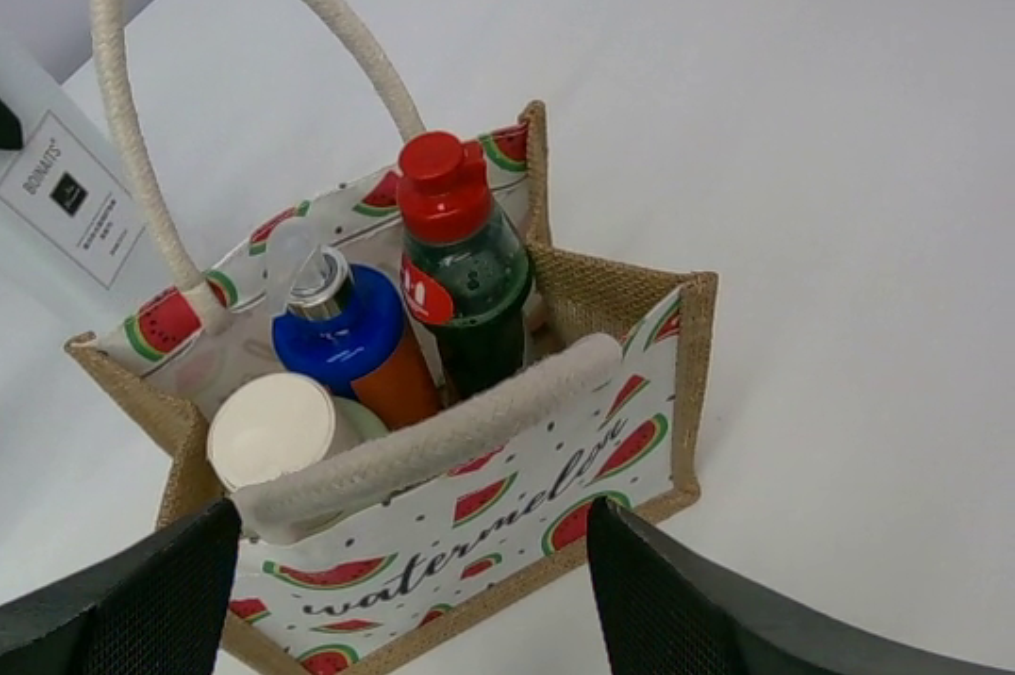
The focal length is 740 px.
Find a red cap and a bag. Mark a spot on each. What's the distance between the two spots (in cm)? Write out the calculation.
Red cap: pixel (442, 187), depth ≈ 23.2 cm
Bag: pixel (476, 496), depth ≈ 25.6 cm
Difference in the image plane ≈ 10.0 cm
Depth difference = 25.6 - 23.2 = 2.4 cm
Distance = √(difference in the image plane² + depth difference²) = √(10.0² + 2.4²) = 10.3 cm
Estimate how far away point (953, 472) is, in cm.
33.1
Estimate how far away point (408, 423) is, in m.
0.318
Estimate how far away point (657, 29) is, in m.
0.521
